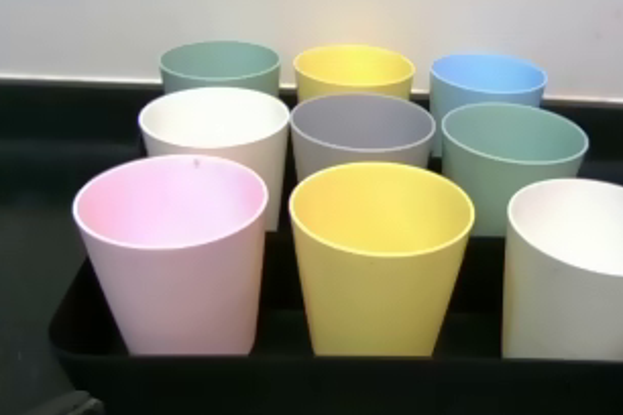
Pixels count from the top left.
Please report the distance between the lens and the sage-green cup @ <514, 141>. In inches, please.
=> 14.4 in.
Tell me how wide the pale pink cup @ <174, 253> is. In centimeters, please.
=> 6.6 cm.
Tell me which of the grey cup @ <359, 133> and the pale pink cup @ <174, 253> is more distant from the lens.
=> The grey cup.
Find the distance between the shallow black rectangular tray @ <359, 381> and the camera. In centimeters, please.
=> 26.9 cm.
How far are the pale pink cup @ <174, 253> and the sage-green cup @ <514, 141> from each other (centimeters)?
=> 20.4 cm.
